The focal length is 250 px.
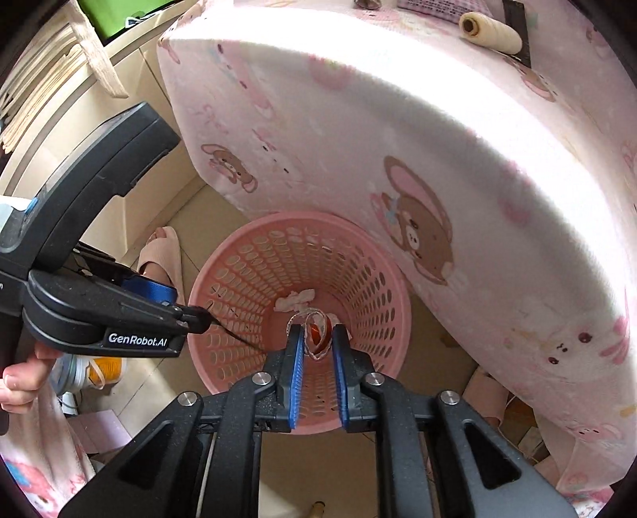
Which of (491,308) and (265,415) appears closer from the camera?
(265,415)

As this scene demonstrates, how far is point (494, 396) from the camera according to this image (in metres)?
0.329

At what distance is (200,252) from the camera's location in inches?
19.84

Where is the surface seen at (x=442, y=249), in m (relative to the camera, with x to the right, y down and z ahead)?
(0.056, -0.009, 0.099)

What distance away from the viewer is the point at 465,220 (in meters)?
0.070

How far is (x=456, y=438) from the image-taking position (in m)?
0.048

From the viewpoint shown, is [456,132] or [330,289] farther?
[330,289]

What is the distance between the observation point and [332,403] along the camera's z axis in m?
0.259

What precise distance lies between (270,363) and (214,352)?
0.213 meters

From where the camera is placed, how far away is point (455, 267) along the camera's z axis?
10.1cm

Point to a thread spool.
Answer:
(489, 31)

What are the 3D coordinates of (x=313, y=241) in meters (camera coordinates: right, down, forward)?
(-0.006, -0.035, 0.316)

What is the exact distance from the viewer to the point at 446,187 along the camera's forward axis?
0.066 metres

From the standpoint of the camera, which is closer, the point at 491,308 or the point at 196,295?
the point at 491,308

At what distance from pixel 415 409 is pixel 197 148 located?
0.325 m

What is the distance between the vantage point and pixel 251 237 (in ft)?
0.926

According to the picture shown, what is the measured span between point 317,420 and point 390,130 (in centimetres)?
25.3

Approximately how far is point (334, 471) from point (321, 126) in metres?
0.540

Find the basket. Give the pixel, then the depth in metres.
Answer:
(400,287), 0.246 metres
